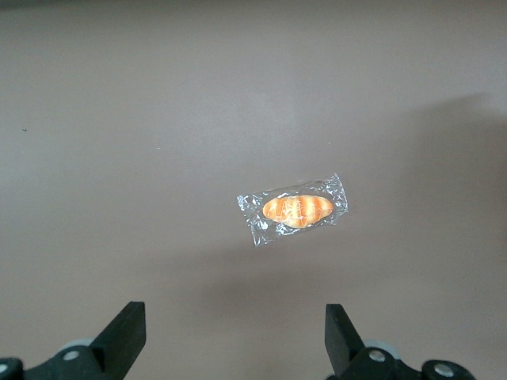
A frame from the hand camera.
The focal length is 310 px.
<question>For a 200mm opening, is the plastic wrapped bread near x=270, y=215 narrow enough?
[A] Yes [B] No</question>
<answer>A</answer>
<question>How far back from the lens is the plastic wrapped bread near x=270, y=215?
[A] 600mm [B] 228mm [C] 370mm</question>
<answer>A</answer>
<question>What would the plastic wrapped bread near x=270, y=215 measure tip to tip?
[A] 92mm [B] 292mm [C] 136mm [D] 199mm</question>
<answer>D</answer>
